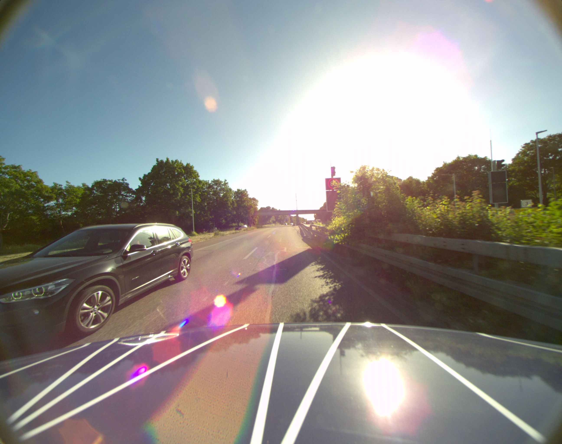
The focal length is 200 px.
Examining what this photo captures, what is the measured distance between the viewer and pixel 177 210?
1591 inches

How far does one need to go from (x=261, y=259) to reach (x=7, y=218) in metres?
45.7

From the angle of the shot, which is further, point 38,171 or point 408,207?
point 38,171

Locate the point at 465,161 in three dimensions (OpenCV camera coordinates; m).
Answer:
(46.90, -15.98, 50.44)

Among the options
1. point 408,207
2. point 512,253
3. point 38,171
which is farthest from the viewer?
point 38,171

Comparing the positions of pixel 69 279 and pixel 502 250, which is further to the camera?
pixel 502 250

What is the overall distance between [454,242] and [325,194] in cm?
1303

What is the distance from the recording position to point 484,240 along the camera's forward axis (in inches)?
120

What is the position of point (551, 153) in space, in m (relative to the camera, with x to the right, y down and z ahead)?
(55.97, -14.61, 40.99)

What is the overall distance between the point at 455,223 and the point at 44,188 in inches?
1900

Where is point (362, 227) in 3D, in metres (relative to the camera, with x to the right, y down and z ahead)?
(2.49, 0.09, 6.08)

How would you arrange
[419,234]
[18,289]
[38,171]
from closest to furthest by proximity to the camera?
[18,289]
[419,234]
[38,171]

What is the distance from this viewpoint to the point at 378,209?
5703 millimetres

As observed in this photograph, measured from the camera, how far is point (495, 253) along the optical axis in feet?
9.93

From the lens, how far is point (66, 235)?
3734 centimetres

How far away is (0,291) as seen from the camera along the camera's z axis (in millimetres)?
2492

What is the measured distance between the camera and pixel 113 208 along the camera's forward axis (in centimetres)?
3245

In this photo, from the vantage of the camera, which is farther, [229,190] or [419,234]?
[229,190]

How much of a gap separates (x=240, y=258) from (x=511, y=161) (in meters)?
68.8

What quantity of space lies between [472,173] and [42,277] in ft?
226

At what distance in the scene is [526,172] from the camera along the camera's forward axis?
43035 mm

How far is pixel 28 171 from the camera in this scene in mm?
30210

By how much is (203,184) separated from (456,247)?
51.5 metres
